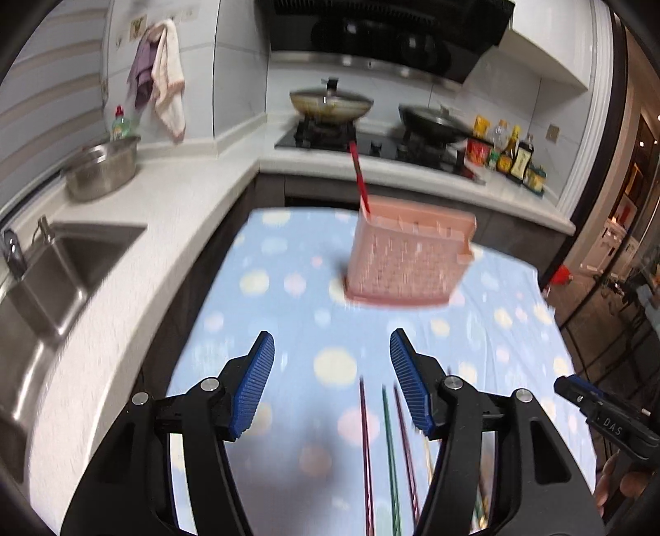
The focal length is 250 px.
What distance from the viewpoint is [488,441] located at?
227 mm

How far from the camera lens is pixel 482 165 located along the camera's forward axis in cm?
101.4

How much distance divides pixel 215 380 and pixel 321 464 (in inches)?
8.62

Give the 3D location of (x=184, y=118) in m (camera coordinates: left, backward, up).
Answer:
(0.433, -0.564, 0.442)

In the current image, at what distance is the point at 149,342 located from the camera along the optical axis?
25.2 cm

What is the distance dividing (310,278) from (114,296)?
307 millimetres

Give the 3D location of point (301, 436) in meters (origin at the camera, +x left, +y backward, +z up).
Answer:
(0.032, -0.231, -0.184)

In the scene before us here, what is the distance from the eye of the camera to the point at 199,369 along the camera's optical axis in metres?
0.267

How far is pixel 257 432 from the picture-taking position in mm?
226

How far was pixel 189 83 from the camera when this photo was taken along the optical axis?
0.494 m

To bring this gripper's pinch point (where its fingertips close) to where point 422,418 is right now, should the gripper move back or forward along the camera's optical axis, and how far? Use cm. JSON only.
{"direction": "back", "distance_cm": 6.4}

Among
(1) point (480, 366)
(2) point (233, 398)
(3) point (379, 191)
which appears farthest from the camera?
(3) point (379, 191)

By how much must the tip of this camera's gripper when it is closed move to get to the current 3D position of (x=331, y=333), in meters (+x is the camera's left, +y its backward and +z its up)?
(-0.001, -0.208, -0.055)

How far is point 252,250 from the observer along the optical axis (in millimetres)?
441

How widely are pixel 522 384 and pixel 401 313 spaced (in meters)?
0.247

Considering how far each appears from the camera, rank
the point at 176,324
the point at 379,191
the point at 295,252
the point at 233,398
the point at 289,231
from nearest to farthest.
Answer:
1. the point at 233,398
2. the point at 176,324
3. the point at 295,252
4. the point at 289,231
5. the point at 379,191

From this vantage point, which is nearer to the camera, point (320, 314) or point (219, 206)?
point (320, 314)

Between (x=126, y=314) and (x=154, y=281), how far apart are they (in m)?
0.064

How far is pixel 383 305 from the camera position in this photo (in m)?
0.385

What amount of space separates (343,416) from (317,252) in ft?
0.939

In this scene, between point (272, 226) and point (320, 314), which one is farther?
point (272, 226)

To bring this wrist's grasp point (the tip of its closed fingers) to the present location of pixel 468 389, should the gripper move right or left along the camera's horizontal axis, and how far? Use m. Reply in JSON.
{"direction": "right", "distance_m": 0.045}

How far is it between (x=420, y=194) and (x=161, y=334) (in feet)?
2.463

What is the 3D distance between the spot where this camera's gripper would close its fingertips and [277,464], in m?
0.194

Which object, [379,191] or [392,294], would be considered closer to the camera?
[392,294]

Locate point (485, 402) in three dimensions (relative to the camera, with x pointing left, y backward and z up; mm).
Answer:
(-52, -64, -45)

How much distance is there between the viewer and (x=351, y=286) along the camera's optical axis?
1.221 ft
